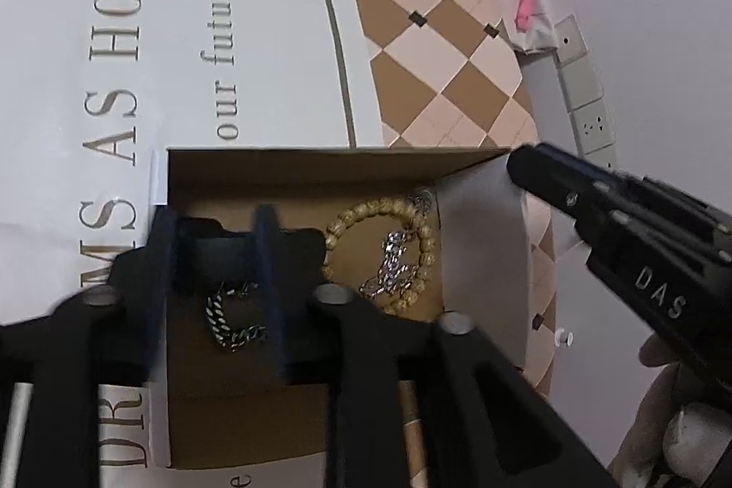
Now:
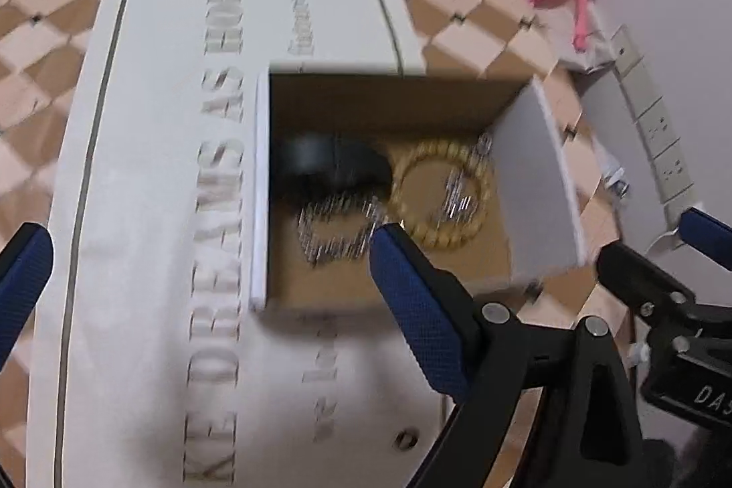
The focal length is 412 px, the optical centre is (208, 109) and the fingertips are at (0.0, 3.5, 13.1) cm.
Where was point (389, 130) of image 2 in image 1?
[324, 184]
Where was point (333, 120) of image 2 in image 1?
[253, 179]
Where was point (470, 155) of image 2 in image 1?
[417, 213]
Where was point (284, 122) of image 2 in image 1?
[189, 185]
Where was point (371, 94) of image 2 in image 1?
[300, 161]
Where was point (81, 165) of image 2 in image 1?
out of view
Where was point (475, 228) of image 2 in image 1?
[414, 297]
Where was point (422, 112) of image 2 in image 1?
[370, 170]
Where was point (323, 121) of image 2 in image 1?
[240, 181]
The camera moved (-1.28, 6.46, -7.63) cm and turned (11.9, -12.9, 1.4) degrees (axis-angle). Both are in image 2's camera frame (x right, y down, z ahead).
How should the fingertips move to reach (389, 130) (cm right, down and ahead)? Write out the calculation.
In image 1: (324, 184)
Lens distortion: small
Corrected for the turn = (324, 184) rotated by (-11.9, 12.9, -1.4) degrees = (449, 286)
Shift in y = 286 - 130 = 156 px
Pixels from centre = 286 - 109 = 177 px
Depth = (focal length · move down - pixels from centre · move ahead) / shift = (412 · 6.46 - 177 · (-7.63)) / 156 = (2661.52 - (-1350.51)) / 156 = 4012.03 / 156 = 25.7 cm
Right of the camera ≈ 12.1 cm
Down from the camera ≈ 1.4 cm
Offset = (right, down, depth) - fingertips = (12.1, 1.4, 25.7) - (0.0, 3.5, 13.1) = (12.1, -2.1, 12.6) cm
Would the fingertips close on that exact spot? no
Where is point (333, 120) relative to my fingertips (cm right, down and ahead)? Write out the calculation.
In image 1: (253, 179)
Lens distortion: small
Corrected for the turn = (253, 179) rotated by (-11.9, 12.9, -1.4) degrees = (360, 276)
Shift in y = 276 - 120 = 156 px
Pixels from centre = 276 - 109 = 167 px
Depth = (focal length · move down - pixels from centre · move ahead) / shift = (412 · 6.46 - 167 · (-7.63)) / 156 = (2661.52 - (-1274.21)) / 156 = 3935.73 / 156 = 25.2 cm
Right of the camera ≈ 7.9 cm
Down from the camera ≈ 0.7 cm
Offset = (right, down, depth) - fingertips = (7.9, 0.7, 25.2) - (0.0, 3.5, 13.1) = (7.9, -2.8, 12.1) cm
Would the fingertips close on that exact spot? no
